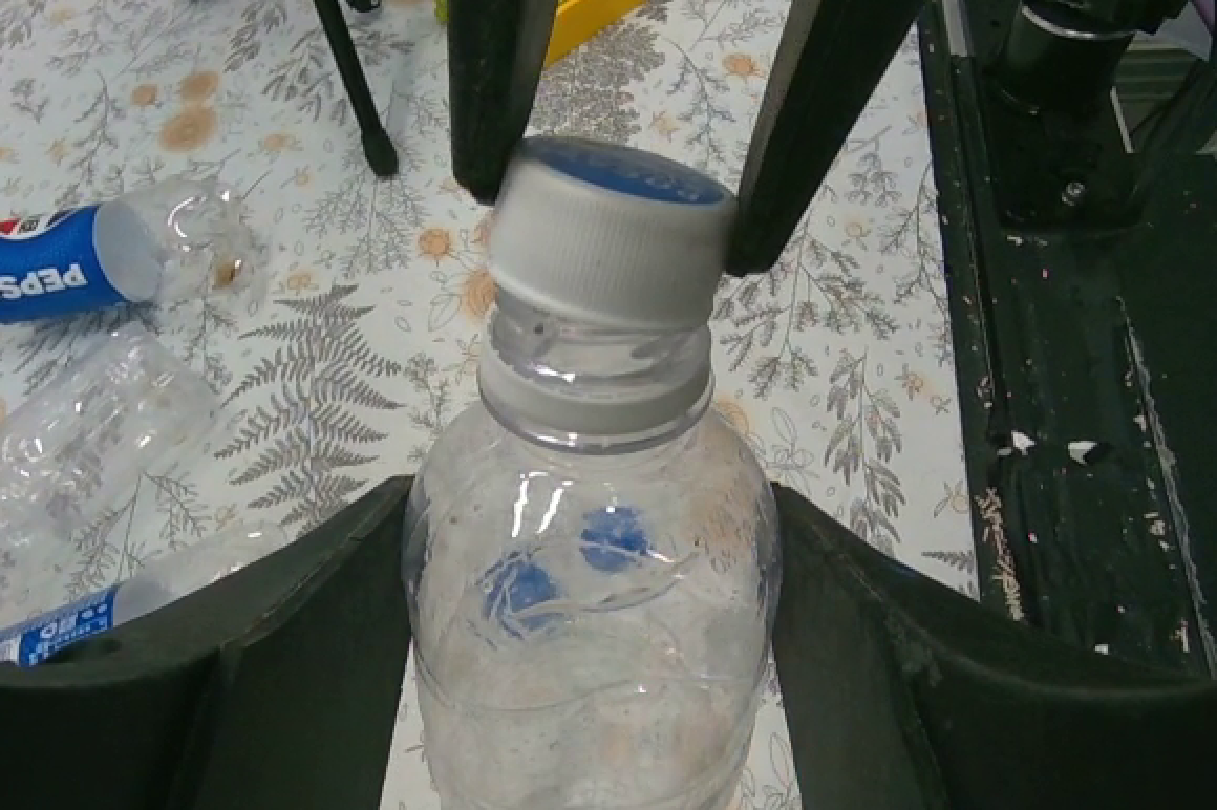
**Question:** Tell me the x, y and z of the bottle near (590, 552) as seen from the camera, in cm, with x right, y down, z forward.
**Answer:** (-0.1, 2.0, 11.0)

